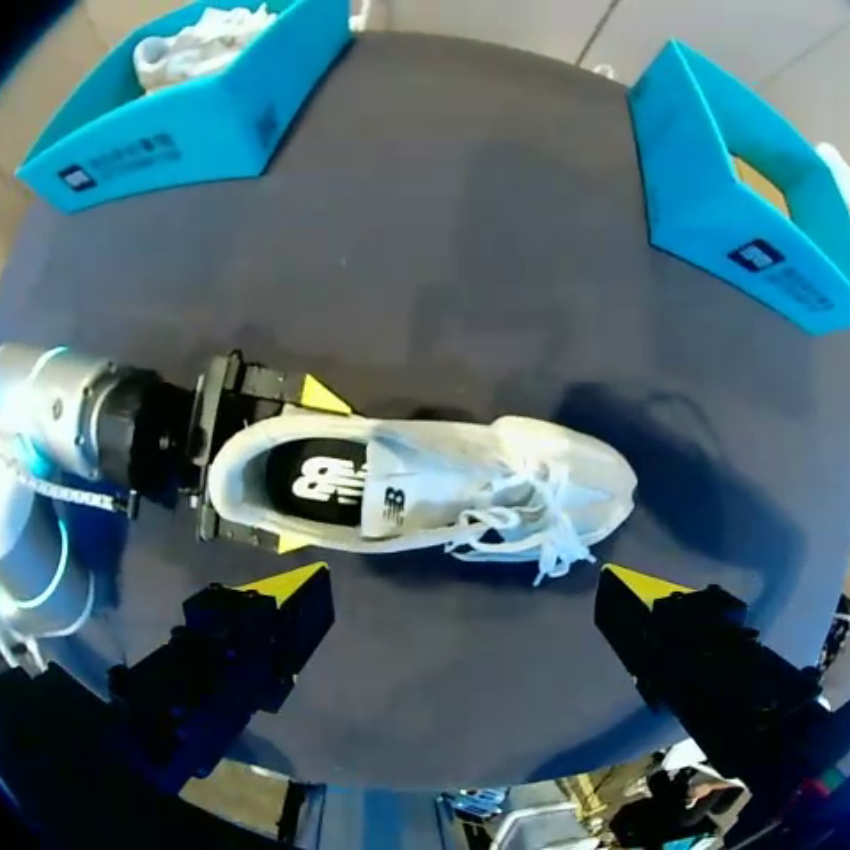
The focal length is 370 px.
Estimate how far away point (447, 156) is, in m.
0.293
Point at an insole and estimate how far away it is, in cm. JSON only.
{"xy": [312, 477], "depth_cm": 23.2}
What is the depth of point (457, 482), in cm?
19.9
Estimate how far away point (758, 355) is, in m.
0.354
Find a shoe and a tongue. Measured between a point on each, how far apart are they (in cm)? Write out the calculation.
Shoe: pixel (517, 487), depth ~ 21.0 cm
Tongue: pixel (415, 491), depth ~ 19.4 cm
Gap in the image plane ~ 5.6 cm
Depth gap = 21.0 - 19.4 = 1.6 cm
Distance = sqrt(gap in the image plane**2 + depth gap**2) = sqrt(5.6**2 + 1.6**2) = 5.8 cm
